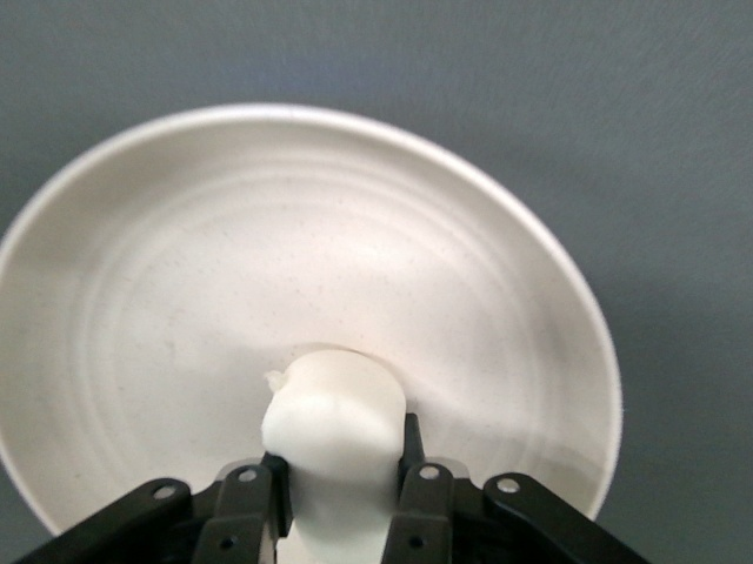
how much to nudge the hand left or right for the plate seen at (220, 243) Answer: 0.042 metres left.
Is it an upward or downward move in the gripper's image to point at the plate? Answer: Up.
